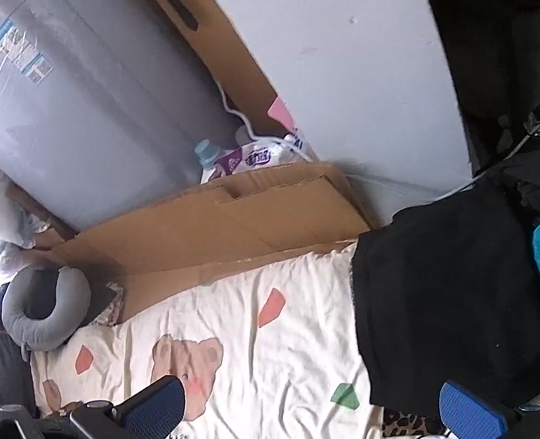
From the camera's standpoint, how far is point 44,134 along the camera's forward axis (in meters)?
0.751

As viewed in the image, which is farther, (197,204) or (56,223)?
(56,223)

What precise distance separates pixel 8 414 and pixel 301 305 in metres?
0.675

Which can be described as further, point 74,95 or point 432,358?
point 74,95

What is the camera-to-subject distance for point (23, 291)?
989 millimetres

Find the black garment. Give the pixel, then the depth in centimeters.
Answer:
(444, 298), 50.4 centimeters

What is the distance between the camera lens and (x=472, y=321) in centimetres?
48.0

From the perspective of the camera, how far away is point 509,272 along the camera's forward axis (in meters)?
0.484

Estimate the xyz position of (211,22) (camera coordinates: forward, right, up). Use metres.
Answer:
(0.775, -0.130, 0.412)

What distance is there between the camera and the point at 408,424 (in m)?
0.498

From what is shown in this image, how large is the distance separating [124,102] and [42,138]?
0.698ft

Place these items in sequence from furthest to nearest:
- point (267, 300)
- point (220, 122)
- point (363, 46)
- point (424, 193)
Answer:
1. point (220, 122)
2. point (267, 300)
3. point (424, 193)
4. point (363, 46)

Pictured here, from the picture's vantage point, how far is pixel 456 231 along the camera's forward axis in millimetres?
549

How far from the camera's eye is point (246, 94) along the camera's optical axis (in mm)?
920

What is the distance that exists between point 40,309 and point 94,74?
662 mm

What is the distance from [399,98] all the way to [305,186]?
200mm

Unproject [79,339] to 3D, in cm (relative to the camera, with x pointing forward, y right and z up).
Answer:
(94.9, -50.5, -28.7)

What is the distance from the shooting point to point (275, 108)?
0.760 metres
